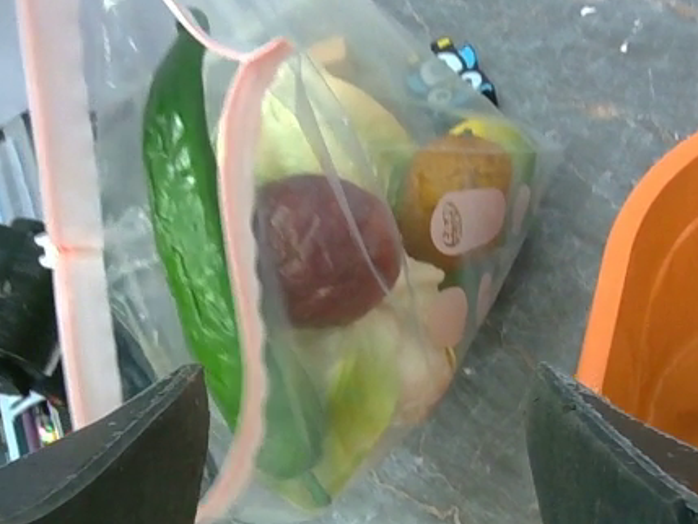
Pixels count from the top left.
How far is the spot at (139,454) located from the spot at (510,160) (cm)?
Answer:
27.1 centimeters
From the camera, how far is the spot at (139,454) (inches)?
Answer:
I'd estimate 4.0 inches.
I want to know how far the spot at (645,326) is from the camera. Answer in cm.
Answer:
Maybe 28.7 centimeters.
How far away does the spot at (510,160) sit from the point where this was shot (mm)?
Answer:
Approximately 338 millimeters.
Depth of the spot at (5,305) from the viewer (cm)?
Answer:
Somewhere near 36.3 centimeters.
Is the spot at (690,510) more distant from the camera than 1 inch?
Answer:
yes
